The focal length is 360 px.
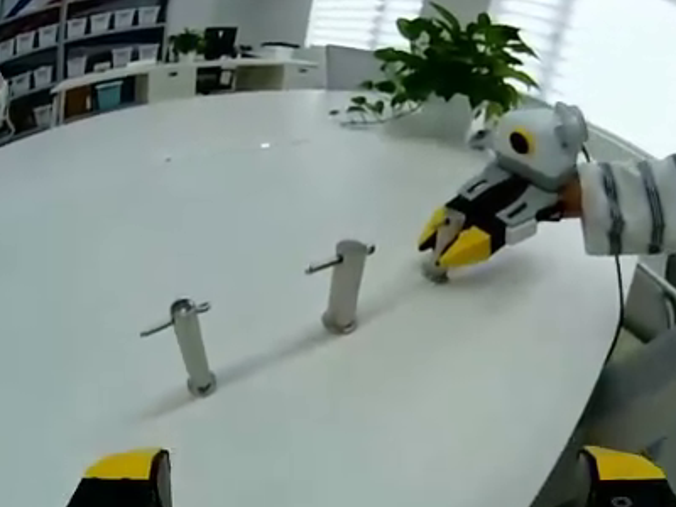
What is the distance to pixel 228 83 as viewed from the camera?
12.072 ft

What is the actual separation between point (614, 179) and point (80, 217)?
1.903 feet

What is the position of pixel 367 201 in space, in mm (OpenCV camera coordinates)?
(36, -64, 439)

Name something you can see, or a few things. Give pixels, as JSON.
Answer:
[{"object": "potted plant", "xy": [453, 54]}]

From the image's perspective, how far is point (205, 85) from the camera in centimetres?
345.3

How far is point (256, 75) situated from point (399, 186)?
11.283 feet

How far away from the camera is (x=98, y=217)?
344mm

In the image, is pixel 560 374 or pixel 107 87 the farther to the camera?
pixel 107 87

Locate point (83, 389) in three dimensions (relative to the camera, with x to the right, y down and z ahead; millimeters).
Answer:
(-165, 79, 173)

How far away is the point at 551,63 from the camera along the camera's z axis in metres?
1.873

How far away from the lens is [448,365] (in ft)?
0.764

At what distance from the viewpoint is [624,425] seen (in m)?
0.198

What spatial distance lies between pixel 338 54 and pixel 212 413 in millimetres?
1465

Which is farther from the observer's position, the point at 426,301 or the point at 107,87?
the point at 107,87

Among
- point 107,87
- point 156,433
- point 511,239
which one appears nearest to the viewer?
point 156,433

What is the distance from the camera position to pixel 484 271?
0.345 metres

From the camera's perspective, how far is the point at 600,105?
170.0 cm

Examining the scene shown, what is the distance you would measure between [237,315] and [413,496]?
0.169 meters
